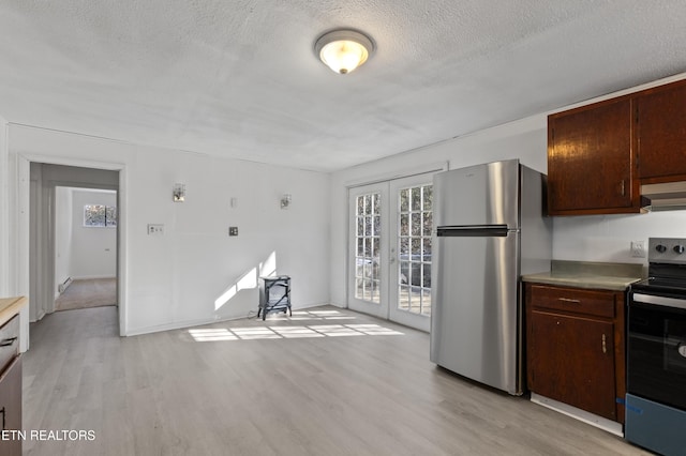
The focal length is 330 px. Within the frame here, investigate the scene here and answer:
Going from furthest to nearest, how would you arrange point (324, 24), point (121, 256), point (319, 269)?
point (319, 269)
point (121, 256)
point (324, 24)

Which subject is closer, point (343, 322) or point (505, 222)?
point (505, 222)

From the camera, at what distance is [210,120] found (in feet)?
10.2

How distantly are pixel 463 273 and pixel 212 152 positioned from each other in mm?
3393

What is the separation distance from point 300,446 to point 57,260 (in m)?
7.09

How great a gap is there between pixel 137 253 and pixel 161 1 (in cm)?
316

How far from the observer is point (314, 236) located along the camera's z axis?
5508mm

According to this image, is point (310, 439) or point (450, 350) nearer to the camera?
point (310, 439)

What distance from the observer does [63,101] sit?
2.70m

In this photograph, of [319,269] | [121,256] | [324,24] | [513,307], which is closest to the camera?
[324,24]

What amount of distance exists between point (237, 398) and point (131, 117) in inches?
103

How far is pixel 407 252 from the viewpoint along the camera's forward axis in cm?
433

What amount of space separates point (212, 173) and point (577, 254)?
4.17m

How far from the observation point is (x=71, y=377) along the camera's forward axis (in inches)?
108

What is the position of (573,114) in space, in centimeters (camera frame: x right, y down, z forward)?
(174, -86, 251)

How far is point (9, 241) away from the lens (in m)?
3.28

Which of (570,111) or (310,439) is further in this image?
(570,111)

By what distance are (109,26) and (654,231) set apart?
11.9 feet

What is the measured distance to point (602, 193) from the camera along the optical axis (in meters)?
2.38

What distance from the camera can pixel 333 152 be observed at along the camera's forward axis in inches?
169

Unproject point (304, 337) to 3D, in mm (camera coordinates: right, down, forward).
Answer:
(-440, 1271, 3848)

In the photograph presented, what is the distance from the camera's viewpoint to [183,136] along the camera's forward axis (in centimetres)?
363

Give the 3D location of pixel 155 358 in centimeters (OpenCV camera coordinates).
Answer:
(-179, 125, 319)
